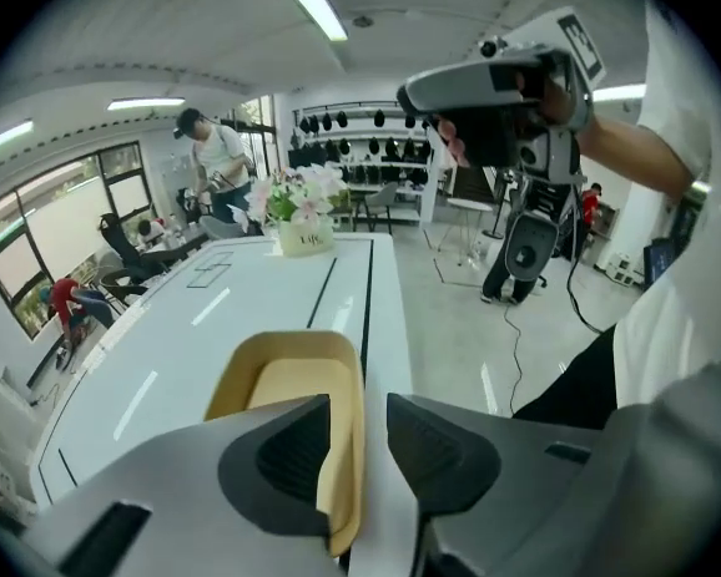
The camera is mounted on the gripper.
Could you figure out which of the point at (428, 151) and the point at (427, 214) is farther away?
the point at (427, 214)
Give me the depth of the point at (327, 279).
0.34 metres
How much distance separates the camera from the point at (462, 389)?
0.95 metres
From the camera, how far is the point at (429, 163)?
2.61 metres
